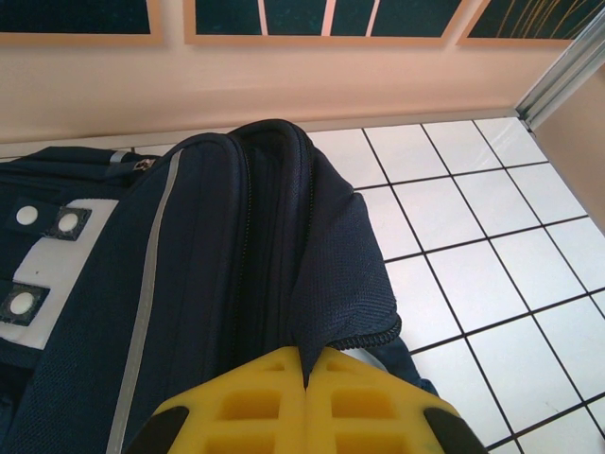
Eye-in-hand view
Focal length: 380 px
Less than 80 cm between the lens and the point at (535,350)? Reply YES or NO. YES
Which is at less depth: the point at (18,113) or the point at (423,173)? The point at (18,113) is closer.
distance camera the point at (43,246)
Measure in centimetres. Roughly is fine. The depth is 30 cm.
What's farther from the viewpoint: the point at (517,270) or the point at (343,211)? The point at (517,270).
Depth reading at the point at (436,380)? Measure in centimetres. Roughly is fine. Its depth is about 37 cm.
